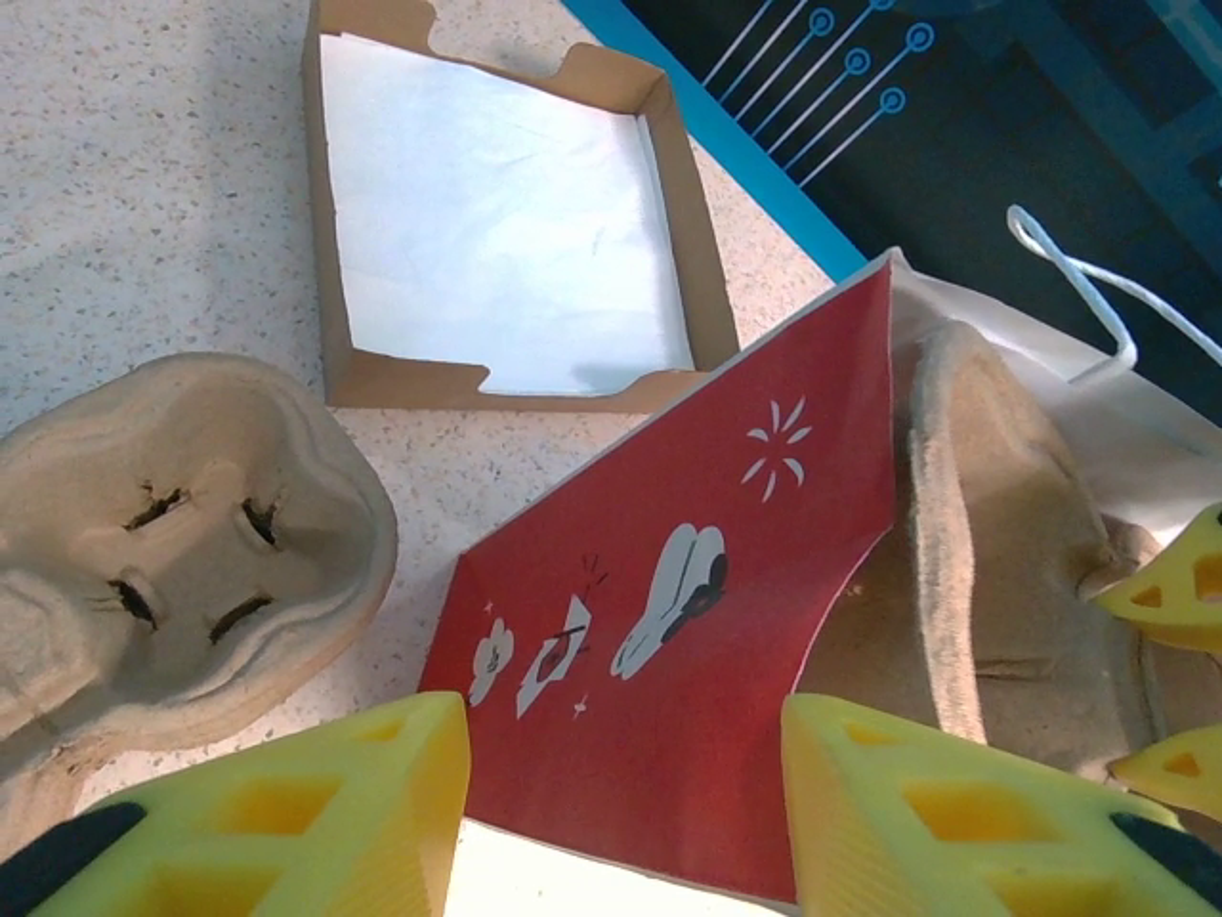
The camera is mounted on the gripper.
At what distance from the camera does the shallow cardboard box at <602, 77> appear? 45.3 cm
